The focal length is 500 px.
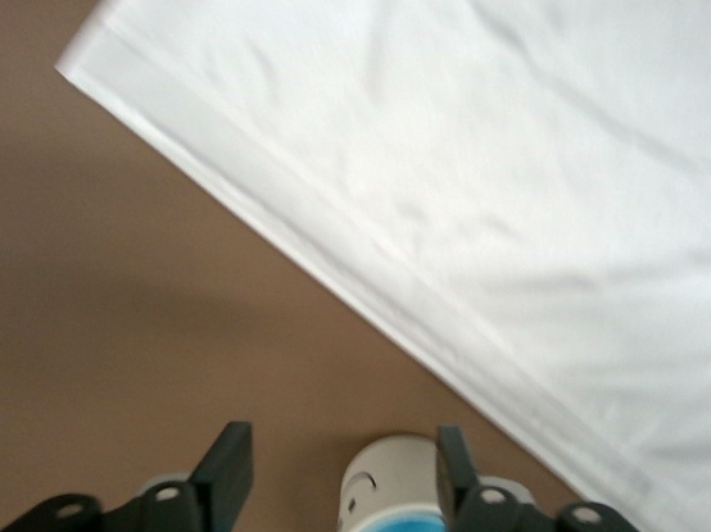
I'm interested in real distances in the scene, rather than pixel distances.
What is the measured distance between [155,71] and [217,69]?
3.6cm

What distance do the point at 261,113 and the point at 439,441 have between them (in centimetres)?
23.0

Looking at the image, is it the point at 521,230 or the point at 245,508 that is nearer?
the point at 521,230

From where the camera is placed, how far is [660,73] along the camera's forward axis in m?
0.30

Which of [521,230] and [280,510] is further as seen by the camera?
[280,510]

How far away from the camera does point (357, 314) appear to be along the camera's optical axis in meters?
0.33

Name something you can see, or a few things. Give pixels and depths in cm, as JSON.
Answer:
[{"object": "mug", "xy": [379, 492], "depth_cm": 27.0}]

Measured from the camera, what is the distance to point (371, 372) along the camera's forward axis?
0.33 m

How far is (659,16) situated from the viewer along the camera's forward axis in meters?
0.29

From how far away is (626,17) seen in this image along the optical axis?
0.29m

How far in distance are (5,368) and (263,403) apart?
172 millimetres

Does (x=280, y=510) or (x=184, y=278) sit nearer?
(x=184, y=278)

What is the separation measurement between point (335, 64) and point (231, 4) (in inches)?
2.73

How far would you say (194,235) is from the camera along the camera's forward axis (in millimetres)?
319

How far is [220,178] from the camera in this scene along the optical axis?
30.8 centimetres

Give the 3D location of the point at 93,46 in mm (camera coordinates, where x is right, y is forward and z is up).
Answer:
(-155, 300, 130)

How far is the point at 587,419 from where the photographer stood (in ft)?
1.08

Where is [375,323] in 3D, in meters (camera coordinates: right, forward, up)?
(0.013, 0.319, -0.037)
